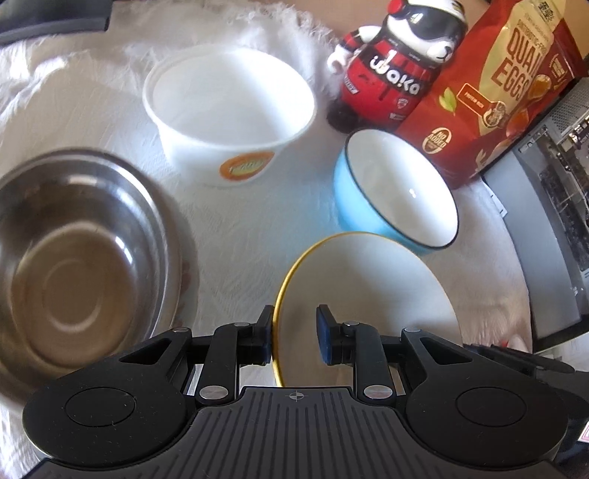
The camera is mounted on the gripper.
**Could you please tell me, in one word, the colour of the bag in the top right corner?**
Red

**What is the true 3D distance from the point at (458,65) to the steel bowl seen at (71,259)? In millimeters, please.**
420

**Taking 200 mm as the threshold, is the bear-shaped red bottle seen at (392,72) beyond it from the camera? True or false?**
true

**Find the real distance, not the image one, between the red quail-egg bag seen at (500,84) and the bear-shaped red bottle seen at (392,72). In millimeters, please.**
138

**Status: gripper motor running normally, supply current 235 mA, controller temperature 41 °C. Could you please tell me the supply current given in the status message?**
The supply current is 235 mA.

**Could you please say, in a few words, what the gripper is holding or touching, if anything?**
A bowl's rim, between its fingers

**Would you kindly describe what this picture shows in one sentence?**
A black gripper reaches over a cloth-covered surface with several bowls or tubs, a metal bowl, a bear-shaped item and a snack-style bag.

